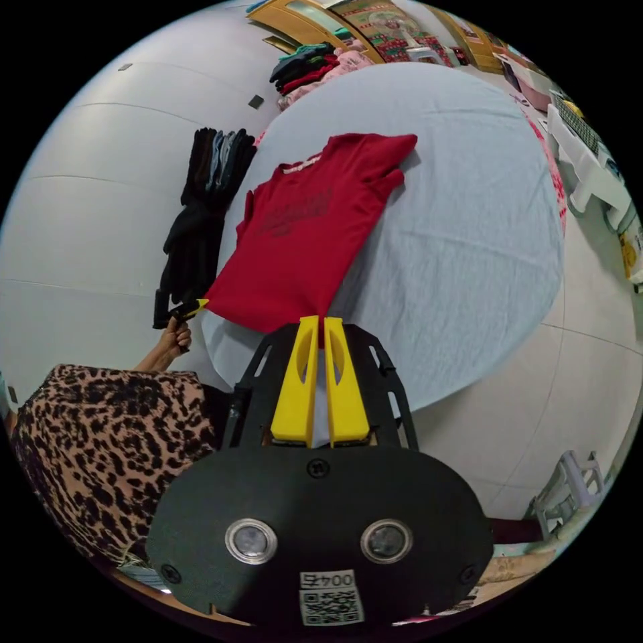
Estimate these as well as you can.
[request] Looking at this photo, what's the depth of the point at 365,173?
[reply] 0.302 m
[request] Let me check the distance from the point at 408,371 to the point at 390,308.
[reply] 0.108 m
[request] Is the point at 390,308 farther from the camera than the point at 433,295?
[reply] yes
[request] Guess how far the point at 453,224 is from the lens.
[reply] 0.242 m
